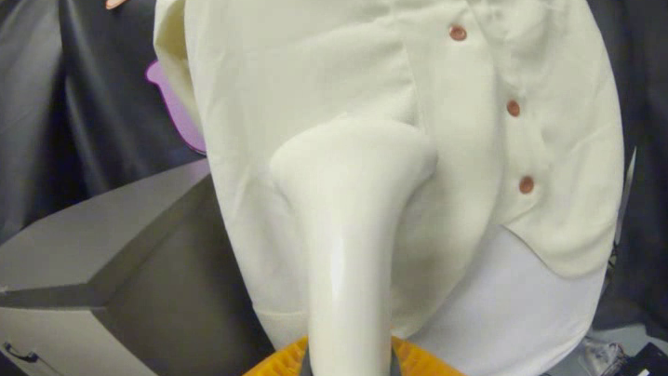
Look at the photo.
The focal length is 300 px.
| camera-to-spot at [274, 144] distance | 21 cm. |
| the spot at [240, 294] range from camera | 24 cm. |
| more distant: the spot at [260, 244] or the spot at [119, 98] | The spot at [119, 98]. |
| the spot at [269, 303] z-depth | 23 cm. |
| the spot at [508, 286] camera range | 24 cm. |
